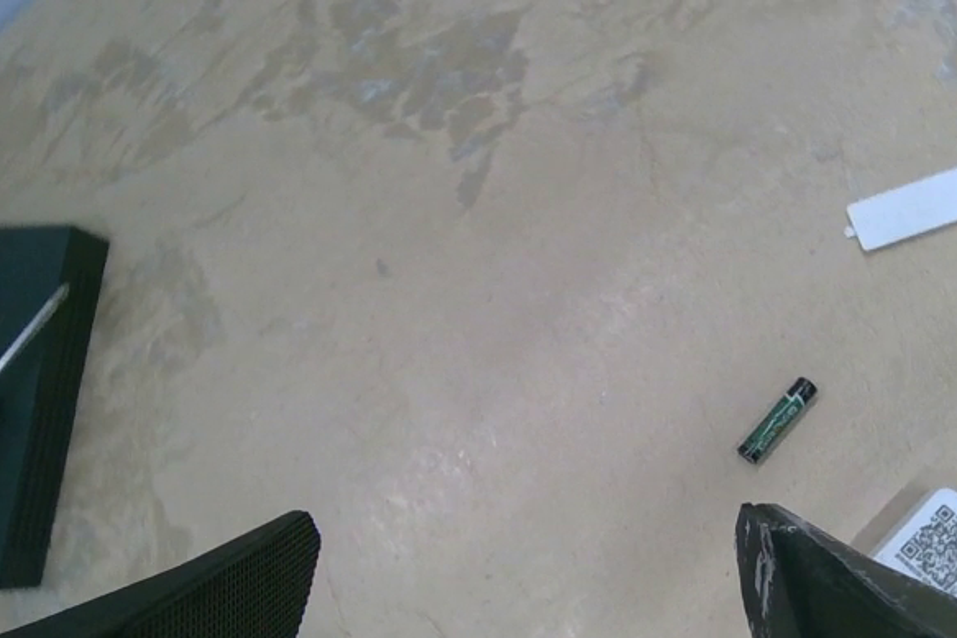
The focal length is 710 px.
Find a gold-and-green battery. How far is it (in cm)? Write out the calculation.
Position in the image: (790, 405)
Opposite edges: (746, 458), (812, 382)
Apparent size = sqrt((812 - 746)^2 + (458 - 382)^2) = 101 px
Actual size ≈ 4.4 cm
Depth = focal length * actual size / apparent size = 710 * 4.4 / 101 = 30.9 cm
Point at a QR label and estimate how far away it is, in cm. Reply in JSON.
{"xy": [946, 553], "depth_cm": 26.9}
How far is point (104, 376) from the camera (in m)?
0.393
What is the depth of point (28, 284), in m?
0.385
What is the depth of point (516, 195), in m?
0.360
